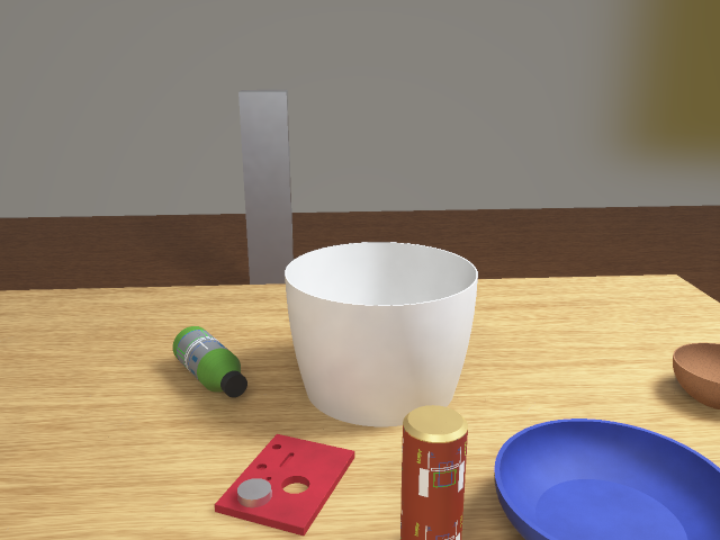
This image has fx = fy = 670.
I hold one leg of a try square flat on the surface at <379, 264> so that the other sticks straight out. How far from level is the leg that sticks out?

Around 3°.

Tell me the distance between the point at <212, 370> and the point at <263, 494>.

Around 23 cm.

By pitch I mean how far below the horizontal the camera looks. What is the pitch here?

Around 19°.

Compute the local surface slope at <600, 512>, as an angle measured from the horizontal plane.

Around 0°.

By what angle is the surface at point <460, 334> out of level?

Around 84°.

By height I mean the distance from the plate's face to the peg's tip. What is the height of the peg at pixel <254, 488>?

Around 1 cm.

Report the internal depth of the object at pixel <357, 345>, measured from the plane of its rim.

Around 16 cm.

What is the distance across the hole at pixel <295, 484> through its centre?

Around 3 cm.

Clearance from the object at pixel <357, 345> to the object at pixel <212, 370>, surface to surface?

Around 7 cm.

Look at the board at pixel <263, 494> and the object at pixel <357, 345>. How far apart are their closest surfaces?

Around 6 cm.

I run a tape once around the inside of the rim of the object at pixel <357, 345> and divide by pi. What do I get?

Around 23 cm.

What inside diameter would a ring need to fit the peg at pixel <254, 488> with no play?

Around 3 cm.

